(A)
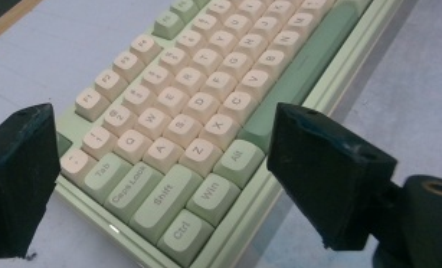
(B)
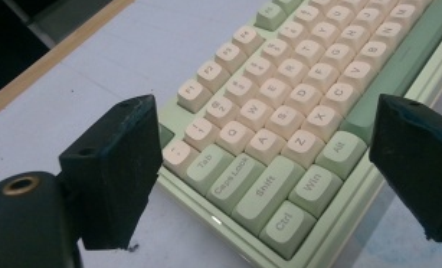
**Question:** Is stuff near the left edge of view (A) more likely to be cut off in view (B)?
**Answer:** no

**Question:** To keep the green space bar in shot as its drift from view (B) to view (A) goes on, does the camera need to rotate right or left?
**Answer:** left

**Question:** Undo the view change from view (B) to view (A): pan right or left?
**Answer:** left

